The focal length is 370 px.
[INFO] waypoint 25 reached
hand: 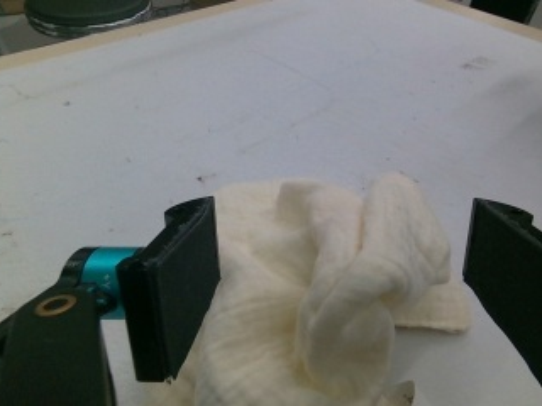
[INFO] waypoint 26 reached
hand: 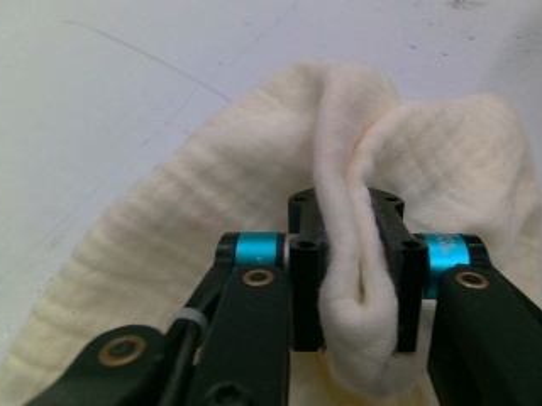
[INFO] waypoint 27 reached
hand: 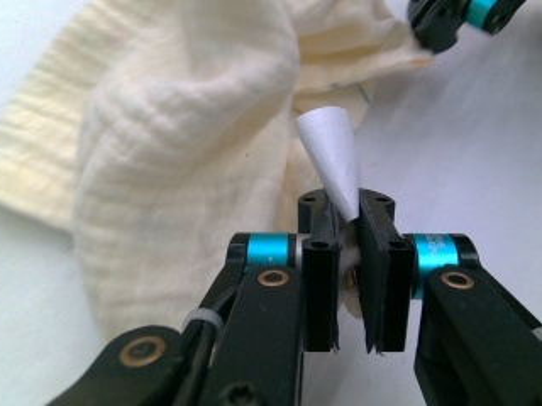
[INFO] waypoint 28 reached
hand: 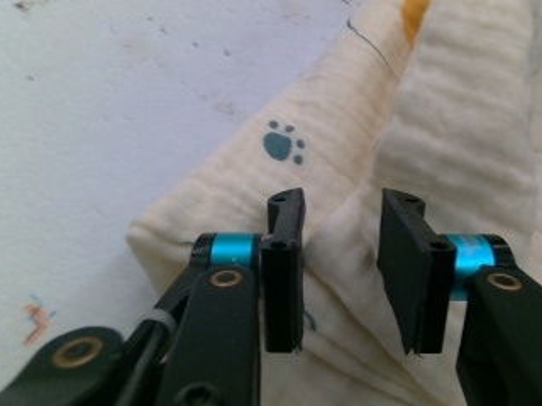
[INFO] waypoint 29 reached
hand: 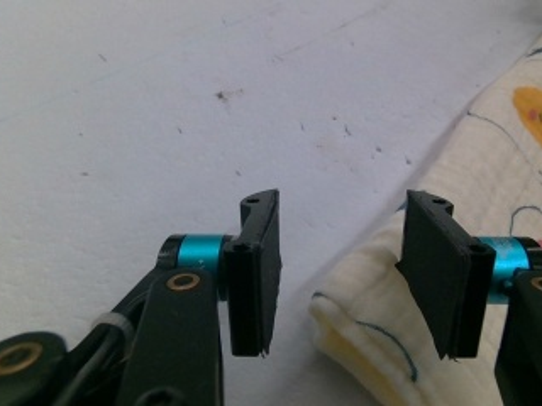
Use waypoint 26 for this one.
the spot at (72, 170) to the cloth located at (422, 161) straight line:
14.7 centimeters
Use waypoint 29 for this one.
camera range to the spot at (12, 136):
14.7 centimeters
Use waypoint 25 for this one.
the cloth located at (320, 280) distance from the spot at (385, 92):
29.1 centimeters
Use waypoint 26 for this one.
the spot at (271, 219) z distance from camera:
12.3 centimeters
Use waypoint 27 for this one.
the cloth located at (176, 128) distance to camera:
10.4 centimeters
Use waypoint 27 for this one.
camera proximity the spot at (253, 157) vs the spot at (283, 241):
the spot at (283, 241)
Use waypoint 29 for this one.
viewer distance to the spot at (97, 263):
12.3 centimeters
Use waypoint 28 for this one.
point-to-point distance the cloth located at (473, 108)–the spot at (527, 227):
4.1 centimeters
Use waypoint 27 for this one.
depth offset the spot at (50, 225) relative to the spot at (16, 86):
-4.9 centimeters
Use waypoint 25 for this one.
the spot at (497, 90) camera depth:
36.3 centimeters
